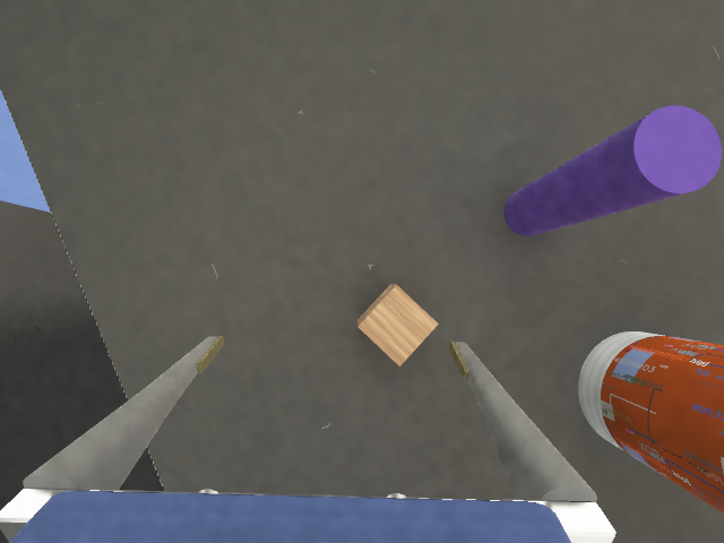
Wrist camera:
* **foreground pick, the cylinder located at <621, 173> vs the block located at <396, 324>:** the cylinder
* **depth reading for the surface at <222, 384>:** 16.1 centimetres
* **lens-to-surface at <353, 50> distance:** 17.1 centimetres
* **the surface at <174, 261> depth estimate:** 16.4 centimetres
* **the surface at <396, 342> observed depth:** 13.7 centimetres
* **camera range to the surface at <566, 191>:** 11.9 centimetres
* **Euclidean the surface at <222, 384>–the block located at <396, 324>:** 10.4 centimetres
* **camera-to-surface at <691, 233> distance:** 17.0 centimetres
